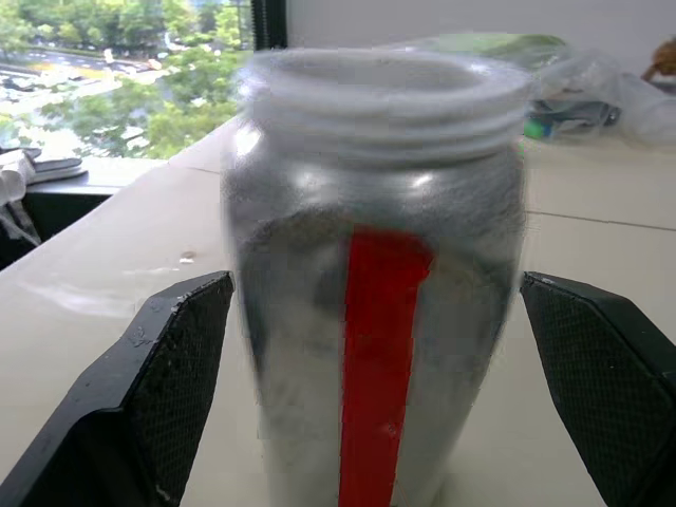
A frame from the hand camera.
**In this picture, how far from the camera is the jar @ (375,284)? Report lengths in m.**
0.064 m

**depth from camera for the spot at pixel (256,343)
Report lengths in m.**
0.083 m

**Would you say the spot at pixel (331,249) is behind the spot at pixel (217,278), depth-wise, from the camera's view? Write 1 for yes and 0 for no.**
0

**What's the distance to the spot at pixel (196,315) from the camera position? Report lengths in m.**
0.077 m

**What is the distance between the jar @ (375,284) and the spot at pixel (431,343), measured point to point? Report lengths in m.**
0.019 m

